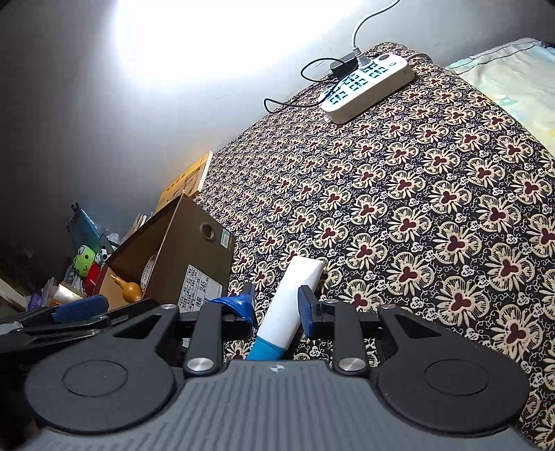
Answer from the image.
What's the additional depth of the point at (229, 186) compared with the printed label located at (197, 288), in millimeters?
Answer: 225
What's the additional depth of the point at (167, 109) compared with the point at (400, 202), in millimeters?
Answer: 375
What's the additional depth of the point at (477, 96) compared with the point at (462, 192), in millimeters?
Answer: 33
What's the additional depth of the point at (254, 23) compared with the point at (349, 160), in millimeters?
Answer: 130
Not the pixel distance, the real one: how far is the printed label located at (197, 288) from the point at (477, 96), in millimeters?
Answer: 432
